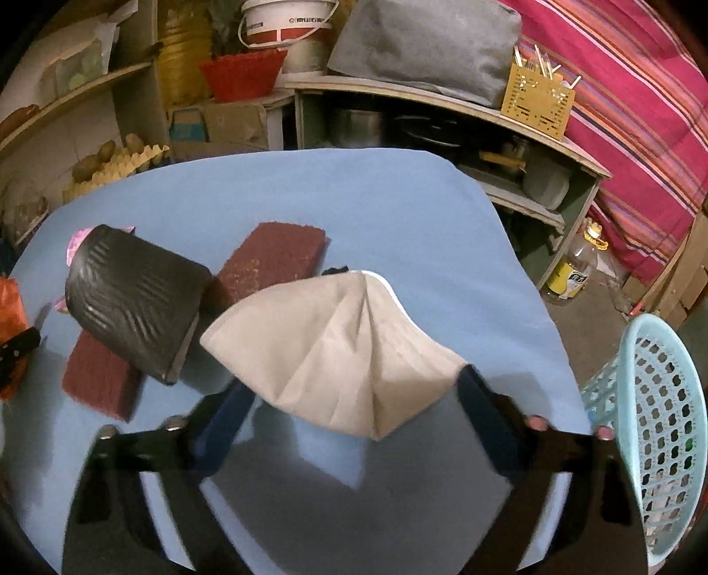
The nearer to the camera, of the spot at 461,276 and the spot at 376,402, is the spot at 376,402.
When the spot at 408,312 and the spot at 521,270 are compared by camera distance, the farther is the spot at 521,270.
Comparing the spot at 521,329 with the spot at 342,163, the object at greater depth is the spot at 342,163.
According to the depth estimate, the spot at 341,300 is 12.3cm from the camera.
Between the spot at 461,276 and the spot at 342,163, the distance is 18.9cm.
